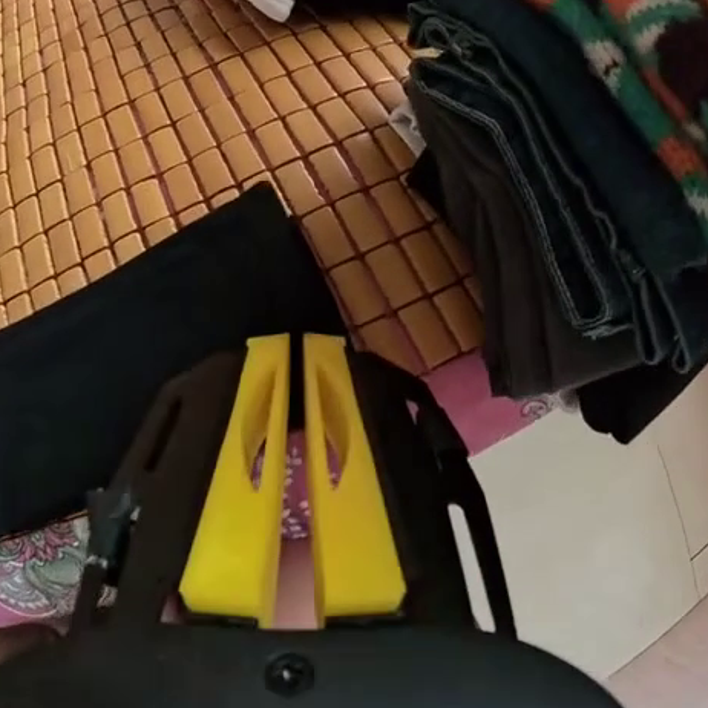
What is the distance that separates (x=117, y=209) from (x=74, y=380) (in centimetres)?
11.5

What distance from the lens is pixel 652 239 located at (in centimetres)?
12.8

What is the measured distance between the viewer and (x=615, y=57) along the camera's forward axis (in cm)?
12.2

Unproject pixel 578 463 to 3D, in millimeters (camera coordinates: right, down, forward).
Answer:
(432, 207, 756)

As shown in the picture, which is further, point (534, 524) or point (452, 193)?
point (534, 524)

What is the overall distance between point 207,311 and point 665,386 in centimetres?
24.8

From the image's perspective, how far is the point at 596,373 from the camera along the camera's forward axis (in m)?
0.181

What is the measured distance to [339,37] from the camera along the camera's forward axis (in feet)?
0.887

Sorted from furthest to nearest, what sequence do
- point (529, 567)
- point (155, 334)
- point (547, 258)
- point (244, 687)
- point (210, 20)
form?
point (529, 567) > point (210, 20) > point (155, 334) > point (547, 258) > point (244, 687)

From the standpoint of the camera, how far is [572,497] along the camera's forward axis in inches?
29.36

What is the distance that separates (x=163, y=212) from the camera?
9.52 inches

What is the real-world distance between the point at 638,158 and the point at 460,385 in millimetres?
144

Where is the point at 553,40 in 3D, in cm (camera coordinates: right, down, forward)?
(8.7, -12.5, 13.9)

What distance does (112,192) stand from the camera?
0.244 metres

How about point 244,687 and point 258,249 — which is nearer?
point 244,687

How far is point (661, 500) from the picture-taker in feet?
2.457

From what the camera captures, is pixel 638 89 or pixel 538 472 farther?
pixel 538 472

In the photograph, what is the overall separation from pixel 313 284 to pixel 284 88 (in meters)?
0.148

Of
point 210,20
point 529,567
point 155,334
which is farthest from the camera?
point 529,567

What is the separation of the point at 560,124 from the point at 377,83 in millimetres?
166

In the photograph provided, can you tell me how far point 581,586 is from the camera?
2.355 ft

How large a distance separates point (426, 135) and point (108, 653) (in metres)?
0.242

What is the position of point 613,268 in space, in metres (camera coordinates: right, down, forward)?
(0.101, -0.031, 0.150)
